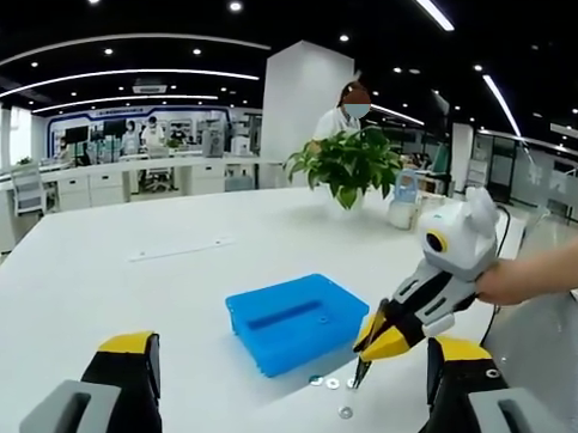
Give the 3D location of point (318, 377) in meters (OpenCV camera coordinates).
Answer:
(0.035, 0.195, 0.258)

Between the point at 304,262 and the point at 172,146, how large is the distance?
5.276 metres

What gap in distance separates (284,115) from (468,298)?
3402 millimetres

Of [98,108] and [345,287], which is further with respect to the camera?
[98,108]

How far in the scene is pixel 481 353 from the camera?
0.220ft

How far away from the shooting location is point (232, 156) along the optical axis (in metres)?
3.420

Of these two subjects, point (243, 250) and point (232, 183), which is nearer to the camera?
point (243, 250)

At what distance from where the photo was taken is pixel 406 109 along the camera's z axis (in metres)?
4.681

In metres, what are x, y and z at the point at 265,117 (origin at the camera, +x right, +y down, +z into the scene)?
(-0.378, -1.533, 3.692)

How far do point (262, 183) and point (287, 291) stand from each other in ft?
11.672

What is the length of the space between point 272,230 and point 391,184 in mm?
424

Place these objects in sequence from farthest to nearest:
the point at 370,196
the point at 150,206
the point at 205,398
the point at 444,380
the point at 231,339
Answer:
the point at 370,196 → the point at 150,206 → the point at 231,339 → the point at 205,398 → the point at 444,380

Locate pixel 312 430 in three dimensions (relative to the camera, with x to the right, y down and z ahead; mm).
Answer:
(22, 216, 186)

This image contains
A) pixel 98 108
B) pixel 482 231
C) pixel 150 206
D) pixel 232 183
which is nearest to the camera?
pixel 482 231

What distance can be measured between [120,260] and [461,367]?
24.44 inches

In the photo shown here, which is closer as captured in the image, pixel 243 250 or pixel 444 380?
pixel 444 380

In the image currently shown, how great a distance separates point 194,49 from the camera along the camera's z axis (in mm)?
3469

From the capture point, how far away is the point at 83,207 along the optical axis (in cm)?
193.4

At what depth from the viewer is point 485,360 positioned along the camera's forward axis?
2.42 inches

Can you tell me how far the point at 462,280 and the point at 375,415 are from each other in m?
0.172

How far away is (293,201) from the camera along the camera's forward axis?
3.579ft

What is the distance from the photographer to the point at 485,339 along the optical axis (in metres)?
0.282

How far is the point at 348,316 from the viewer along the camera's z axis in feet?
1.135
